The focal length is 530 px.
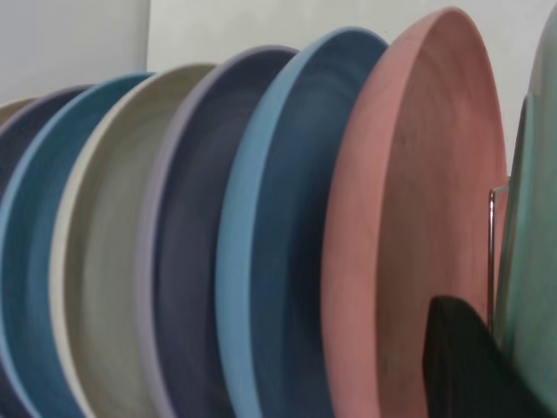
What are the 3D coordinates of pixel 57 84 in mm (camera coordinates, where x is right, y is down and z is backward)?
(-166, -96, -395)

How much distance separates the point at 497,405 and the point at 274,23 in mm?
356

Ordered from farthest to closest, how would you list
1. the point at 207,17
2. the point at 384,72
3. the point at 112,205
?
1. the point at 207,17
2. the point at 112,205
3. the point at 384,72

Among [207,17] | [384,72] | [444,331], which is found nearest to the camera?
[444,331]

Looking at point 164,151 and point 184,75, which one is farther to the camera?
point 184,75

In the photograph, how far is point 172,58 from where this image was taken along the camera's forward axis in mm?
436

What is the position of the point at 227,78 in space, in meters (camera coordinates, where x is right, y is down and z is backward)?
(-0.022, -0.054, -0.210)

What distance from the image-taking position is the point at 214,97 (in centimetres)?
20.3

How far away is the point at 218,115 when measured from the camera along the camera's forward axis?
0.673ft

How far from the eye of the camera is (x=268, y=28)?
396 mm

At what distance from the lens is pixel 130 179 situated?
0.218m

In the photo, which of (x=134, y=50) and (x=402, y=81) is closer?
(x=402, y=81)

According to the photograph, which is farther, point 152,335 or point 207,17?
point 207,17

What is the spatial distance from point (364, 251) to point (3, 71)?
0.323 meters

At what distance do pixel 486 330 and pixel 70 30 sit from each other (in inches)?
15.31

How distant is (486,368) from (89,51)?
1.313 feet

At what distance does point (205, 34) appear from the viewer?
1.386 ft

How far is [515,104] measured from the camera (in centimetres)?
31.5

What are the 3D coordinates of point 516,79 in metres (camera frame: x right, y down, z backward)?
(0.136, -0.079, -0.315)

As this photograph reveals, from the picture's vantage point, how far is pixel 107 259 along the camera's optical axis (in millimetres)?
207

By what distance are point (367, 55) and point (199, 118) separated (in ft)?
0.285

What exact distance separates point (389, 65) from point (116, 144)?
0.111 meters

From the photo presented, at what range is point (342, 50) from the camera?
0.217 metres
